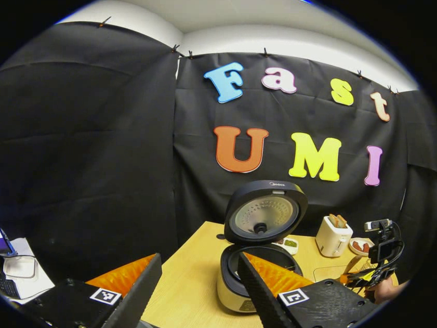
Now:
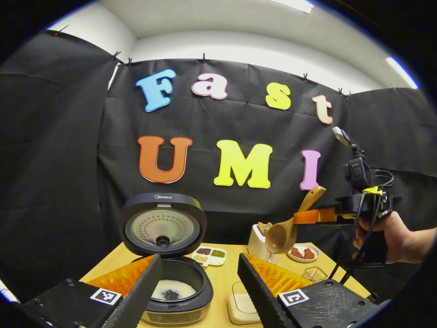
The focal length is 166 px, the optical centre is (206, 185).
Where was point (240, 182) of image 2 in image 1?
[313, 174]
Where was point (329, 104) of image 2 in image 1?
[384, 102]
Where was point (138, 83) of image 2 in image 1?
[207, 76]
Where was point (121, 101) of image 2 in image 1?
[192, 92]
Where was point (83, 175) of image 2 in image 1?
[159, 164]
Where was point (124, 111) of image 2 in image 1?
[196, 102]
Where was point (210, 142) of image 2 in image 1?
[285, 134]
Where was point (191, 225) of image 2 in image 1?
[292, 212]
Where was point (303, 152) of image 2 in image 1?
[367, 148]
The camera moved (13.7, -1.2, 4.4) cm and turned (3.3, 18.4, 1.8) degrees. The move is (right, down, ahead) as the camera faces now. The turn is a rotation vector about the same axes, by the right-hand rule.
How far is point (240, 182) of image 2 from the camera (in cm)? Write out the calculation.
Same point in image 1: (313, 174)
Lens distortion: too large to triangulate
Depth by eye ~ 96.9 cm
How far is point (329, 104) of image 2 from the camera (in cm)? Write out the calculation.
Same point in image 1: (384, 102)
Lens distortion: too large to triangulate
Depth by eye ~ 82.7 cm
